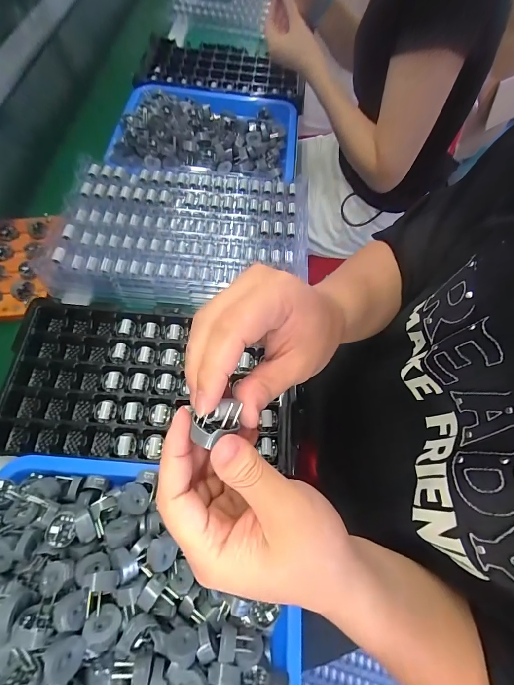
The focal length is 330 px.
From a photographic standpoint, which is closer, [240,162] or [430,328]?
[430,328]

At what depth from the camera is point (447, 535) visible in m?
0.24

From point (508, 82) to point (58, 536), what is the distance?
2.04 m

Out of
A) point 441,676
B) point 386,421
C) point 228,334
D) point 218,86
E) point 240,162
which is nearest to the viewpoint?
point 228,334

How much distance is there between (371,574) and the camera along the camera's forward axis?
0.642 feet

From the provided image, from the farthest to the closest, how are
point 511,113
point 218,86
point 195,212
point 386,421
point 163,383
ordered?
point 511,113 → point 218,86 → point 195,212 → point 163,383 → point 386,421

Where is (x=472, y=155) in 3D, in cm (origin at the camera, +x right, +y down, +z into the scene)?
(111.7, -96.6, 169.7)

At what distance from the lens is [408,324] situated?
0.34m

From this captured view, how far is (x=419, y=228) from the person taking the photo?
356 millimetres

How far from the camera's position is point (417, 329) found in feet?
1.07

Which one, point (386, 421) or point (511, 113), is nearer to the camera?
point (386, 421)

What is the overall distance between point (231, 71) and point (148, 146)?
34.9cm

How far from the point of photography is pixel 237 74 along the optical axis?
0.73m

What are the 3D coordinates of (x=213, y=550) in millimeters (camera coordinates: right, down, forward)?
(-22, 107, 169)

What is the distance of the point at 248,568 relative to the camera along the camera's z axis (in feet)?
0.55

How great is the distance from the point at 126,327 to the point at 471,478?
0.41 metres

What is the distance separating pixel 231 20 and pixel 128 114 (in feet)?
1.88

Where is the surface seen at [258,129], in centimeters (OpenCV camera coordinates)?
(0.2, -39.9, 61.5)

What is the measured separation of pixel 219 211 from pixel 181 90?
35.0 cm

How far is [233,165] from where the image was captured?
56.6 centimetres

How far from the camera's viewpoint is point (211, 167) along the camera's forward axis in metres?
0.55

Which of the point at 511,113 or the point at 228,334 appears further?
the point at 511,113

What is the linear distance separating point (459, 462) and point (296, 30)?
71.8 centimetres
